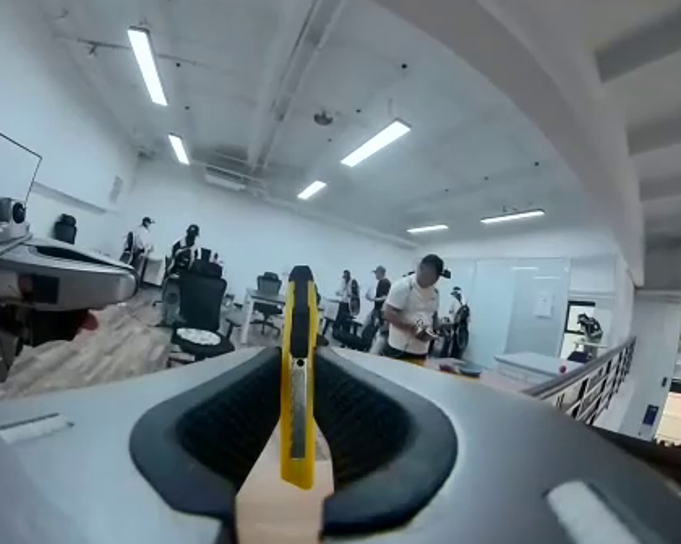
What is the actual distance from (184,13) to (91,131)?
108.52 inches

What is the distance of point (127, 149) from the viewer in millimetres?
3484

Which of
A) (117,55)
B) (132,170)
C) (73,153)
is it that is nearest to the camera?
(117,55)

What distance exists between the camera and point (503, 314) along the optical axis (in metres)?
4.615

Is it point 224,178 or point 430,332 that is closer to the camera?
point 430,332

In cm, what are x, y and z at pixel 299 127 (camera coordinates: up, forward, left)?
(231.6, 344.3, 61.2)

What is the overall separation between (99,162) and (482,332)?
810.4 cm

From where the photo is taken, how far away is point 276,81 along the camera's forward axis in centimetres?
231.9

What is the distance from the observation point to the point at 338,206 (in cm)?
551.8

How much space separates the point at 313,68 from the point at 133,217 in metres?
4.840

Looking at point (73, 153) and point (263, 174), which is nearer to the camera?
point (73, 153)

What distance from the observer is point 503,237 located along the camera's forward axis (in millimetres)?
4807

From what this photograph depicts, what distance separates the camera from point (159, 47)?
1601mm

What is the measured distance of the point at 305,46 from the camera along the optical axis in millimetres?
1834

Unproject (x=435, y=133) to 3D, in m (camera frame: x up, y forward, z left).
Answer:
(2.008, 3.276, -1.502)

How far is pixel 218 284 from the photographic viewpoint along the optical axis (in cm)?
237.5

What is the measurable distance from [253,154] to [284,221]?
1.575m

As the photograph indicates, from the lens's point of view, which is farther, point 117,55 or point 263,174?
point 263,174

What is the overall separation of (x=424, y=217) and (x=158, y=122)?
21.008 ft

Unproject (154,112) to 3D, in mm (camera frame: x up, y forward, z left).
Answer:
(2647, 2848, 3124)

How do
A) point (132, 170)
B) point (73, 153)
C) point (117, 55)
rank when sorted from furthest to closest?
1. point (132, 170)
2. point (73, 153)
3. point (117, 55)

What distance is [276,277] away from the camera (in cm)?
476.1

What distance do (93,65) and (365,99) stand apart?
387.2cm
